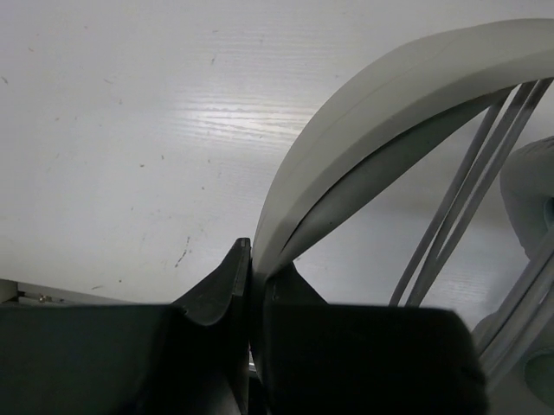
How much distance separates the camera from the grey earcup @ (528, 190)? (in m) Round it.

Its depth is about 0.16 meters.

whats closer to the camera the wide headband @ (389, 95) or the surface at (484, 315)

Closer: the wide headband @ (389, 95)

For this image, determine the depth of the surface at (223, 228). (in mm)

It's about 358 millimeters away.

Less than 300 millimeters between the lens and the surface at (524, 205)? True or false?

true

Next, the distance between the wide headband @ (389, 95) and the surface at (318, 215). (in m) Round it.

Around 0.04 meters.

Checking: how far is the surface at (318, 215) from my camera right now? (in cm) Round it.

I'd estimate 10 centimeters.

